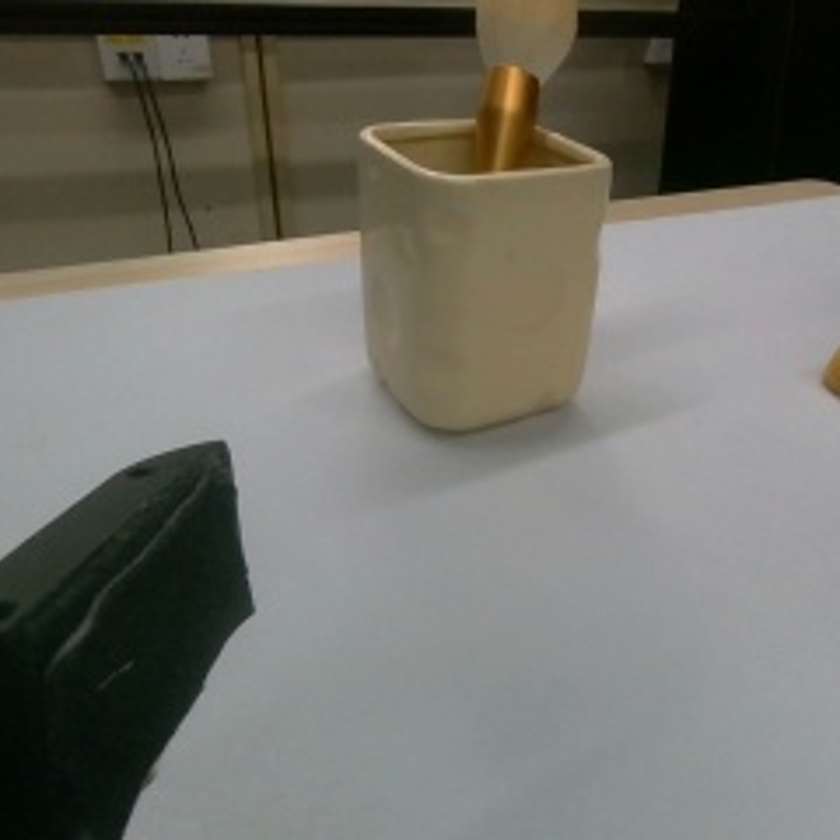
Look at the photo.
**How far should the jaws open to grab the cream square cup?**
9.4 cm

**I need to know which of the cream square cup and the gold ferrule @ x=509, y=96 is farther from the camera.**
the gold ferrule

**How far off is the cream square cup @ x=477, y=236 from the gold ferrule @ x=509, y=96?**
7.9 cm

